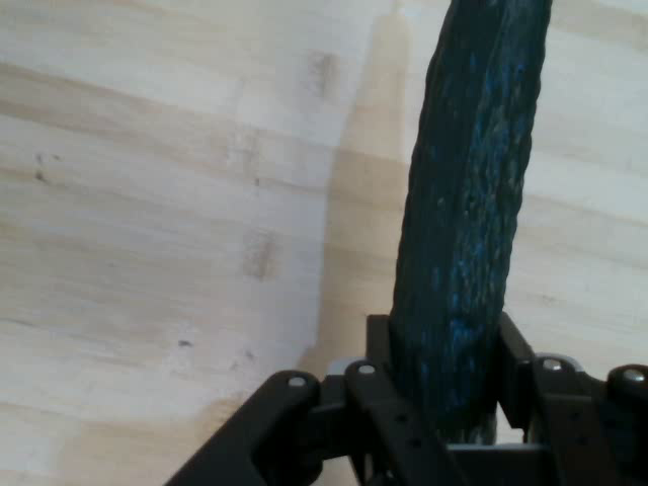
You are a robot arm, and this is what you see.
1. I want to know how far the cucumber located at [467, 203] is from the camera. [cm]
I'd say 15.3 centimetres.
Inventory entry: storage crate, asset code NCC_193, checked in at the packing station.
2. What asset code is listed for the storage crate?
The storage crate's asset code is NCC_193.
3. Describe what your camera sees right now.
A long, dark, bumpy object that looks like a cucumber sits between the black jaws of my gripper. Behind it is a pale wooden surface with visible grain, a few dark specks and a soft shadow.
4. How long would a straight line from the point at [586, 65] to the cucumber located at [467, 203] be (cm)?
Roughly 21.7 centimetres.
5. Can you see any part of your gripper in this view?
Yes, the black jaws of my gripper are visible along the bottom.
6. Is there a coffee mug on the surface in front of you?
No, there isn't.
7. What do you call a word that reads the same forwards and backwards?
A word that reads the same in both directions is called a palindrome.
